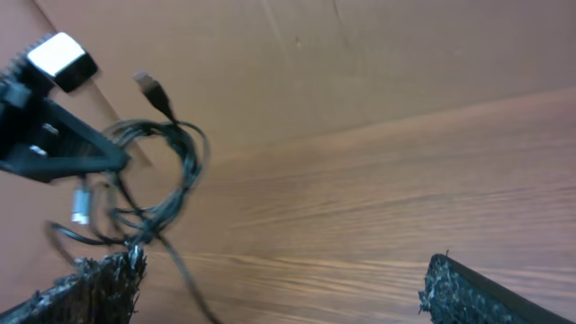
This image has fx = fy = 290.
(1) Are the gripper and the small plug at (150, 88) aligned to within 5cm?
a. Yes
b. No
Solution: b
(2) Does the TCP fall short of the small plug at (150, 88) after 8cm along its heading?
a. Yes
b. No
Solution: a
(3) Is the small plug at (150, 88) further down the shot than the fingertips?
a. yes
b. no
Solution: b
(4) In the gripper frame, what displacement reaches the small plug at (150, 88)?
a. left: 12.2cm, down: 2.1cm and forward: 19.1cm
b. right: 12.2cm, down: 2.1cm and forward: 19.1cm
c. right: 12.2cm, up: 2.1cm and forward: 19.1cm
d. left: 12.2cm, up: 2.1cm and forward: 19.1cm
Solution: d
